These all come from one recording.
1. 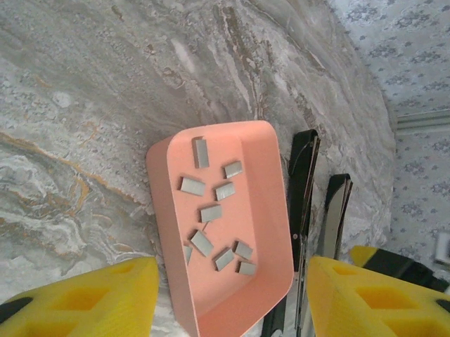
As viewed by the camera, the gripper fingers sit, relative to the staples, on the right.
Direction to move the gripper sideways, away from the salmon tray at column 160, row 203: right.
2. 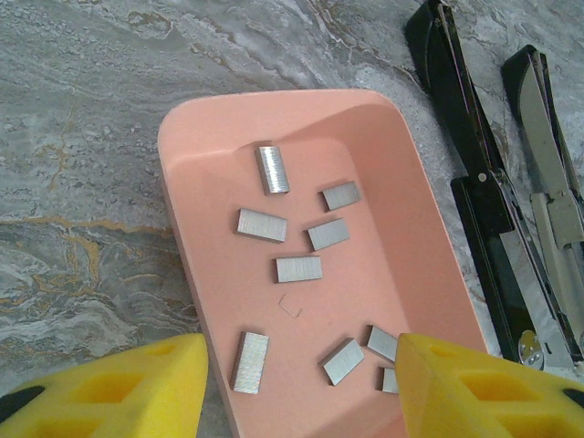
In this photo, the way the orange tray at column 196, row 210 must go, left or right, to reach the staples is right.
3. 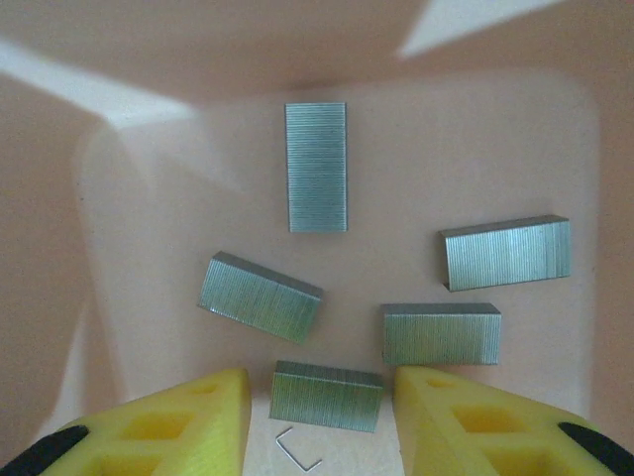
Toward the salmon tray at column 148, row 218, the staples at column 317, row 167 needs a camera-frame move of 39 mm left, 10 mm down and 10 mm forward.
